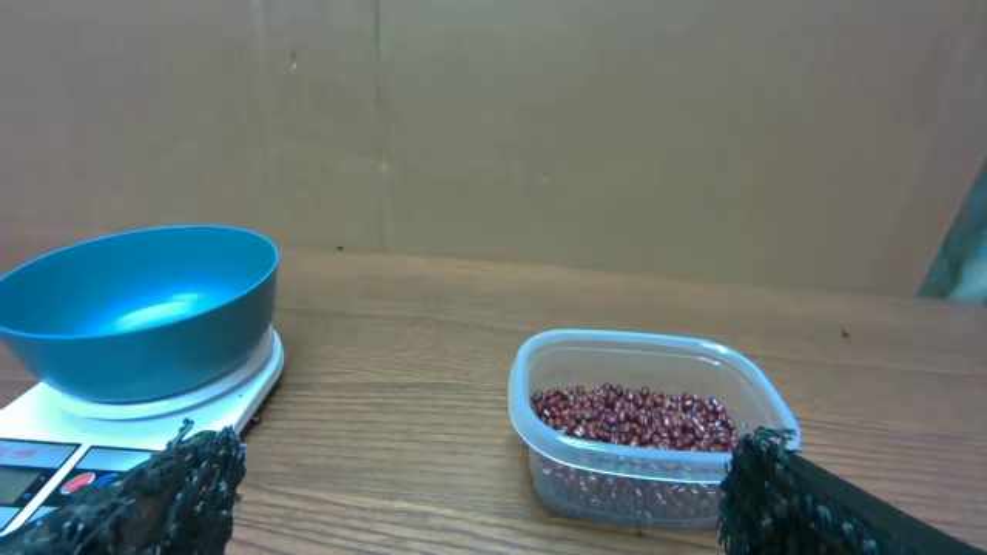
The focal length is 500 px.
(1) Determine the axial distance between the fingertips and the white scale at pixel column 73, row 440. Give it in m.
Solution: 0.160 metres
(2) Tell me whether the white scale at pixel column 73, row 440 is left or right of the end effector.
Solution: Left
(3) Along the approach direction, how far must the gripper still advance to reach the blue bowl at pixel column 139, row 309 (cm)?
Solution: 27.2 centimetres
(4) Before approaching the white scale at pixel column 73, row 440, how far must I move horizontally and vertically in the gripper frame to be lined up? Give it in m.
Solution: 0.255 metres left / 0.146 metres down
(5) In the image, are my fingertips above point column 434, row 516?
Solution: Yes
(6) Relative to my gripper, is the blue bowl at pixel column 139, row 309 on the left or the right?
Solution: Left
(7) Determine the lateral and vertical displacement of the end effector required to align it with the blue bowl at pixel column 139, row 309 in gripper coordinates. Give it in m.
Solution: 0.279 metres left / 0.116 metres down
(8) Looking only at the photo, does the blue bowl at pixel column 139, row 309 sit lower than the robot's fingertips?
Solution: No
